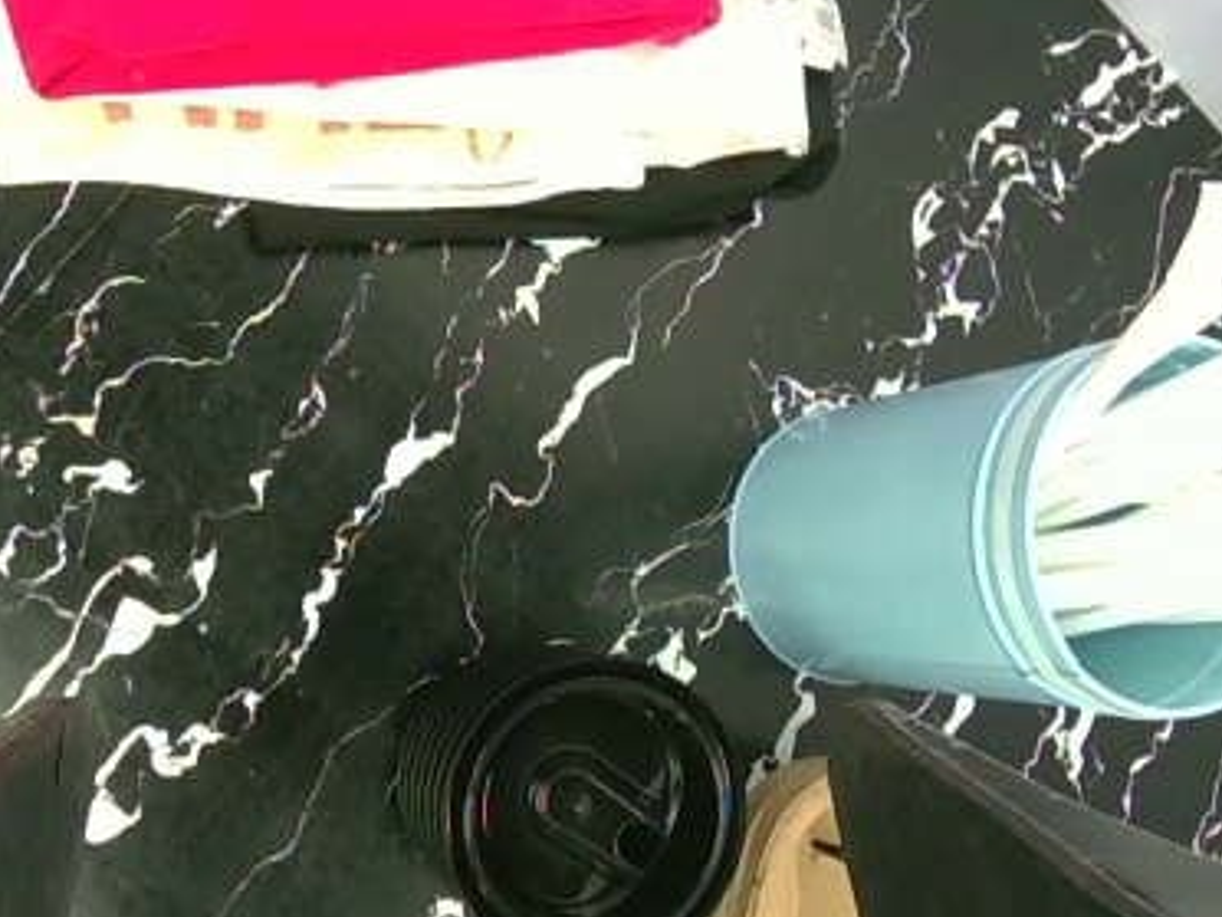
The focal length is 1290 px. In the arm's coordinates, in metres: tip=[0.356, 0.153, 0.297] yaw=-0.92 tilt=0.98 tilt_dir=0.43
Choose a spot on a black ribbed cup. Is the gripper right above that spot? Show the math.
Black ribbed cup: at (566, 780)
Where the gripper would land: (200, 683)
Gap right in the picture ≈ 0.099 m
Gap up in the picture ≈ -0.028 m
Picture right, in the arm's axes = (cos(yaw), sin(yaw)) = (cos(-0.92), sin(-0.92)) = (0.606, -0.796)
Picture up, in the arm's axes = (-sin(yaw), cos(yaw)) = (0.796, 0.606)
Move = gap right × picture right + gap up × picture up = 0.099 × (0.606, -0.796) + (-0.028) × (0.796, 0.606) = (0.038, -0.096) m
New position = tip + move = (0.356, 0.153) + (0.038, -0.096) = (0.394, 0.057) m
Distance to move = √(0.038² + (-0.096)²) = 0.103 m
Lined up (within 0.02 m)? 0.103 ≥ 0.02, so no
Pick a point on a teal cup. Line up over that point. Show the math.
Teal cup: at (888, 514)
Where the gripper would land: (200, 683)
Gap right in the picture ≈ 0.196 m
Gap up in the picture ≈ 0.051 m
Picture right, in the arm's axes = (cos(yaw), sin(yaw)) = (cos(-0.92), sin(-0.92)) = (0.606, -0.796)
Picture up, in the arm's axes = (-sin(yaw), cos(yaw)) = (0.796, 0.606)
Move = gap right × picture right + gap up × picture up = 0.196 × (0.606, -0.796) + 0.051 × (0.796, 0.606) = (0.159, -0.125) m
New position = tip + move = (0.356, 0.153) + (0.159, -0.125) = (0.515, 0.028) m
Distance to move = √(0.159² + (-0.125)²) = 0.202 m
Lined up before the move (within 0.02 m)? 0.202 ≥ 0.02, so no
